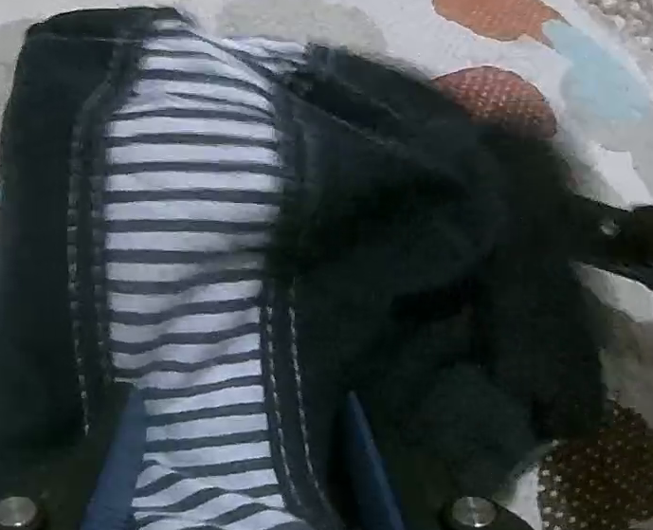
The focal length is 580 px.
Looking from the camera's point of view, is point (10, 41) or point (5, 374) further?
point (10, 41)

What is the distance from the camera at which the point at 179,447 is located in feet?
0.35

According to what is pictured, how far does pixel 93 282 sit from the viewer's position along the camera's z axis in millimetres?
108

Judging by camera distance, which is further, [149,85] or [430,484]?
[149,85]

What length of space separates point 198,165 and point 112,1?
0.16 metres

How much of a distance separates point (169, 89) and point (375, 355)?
74 mm

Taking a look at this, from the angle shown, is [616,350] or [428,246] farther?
[616,350]

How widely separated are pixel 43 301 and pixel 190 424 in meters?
0.04

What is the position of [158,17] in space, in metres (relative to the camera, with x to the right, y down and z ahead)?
(-0.043, -0.065, 0.139)

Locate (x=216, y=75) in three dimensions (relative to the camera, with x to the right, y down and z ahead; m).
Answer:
(-0.025, -0.044, 0.128)

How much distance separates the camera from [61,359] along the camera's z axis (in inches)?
4.09

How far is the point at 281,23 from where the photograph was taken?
0.25 meters

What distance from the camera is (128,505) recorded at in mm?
88

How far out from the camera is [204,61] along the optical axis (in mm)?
130

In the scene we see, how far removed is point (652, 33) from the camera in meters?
0.44

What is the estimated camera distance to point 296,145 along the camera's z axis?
123 mm

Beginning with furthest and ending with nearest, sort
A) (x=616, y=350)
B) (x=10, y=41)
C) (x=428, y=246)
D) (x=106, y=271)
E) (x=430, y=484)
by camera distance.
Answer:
1. (x=616, y=350)
2. (x=10, y=41)
3. (x=428, y=246)
4. (x=106, y=271)
5. (x=430, y=484)

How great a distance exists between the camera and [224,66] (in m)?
0.13

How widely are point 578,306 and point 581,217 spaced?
0.03 metres

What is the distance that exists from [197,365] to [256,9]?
0.20 meters

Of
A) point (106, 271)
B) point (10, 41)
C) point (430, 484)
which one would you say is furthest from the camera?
point (10, 41)

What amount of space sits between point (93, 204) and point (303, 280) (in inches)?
1.84

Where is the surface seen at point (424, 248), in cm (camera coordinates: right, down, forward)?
(2.2, -0.4, 13.0)
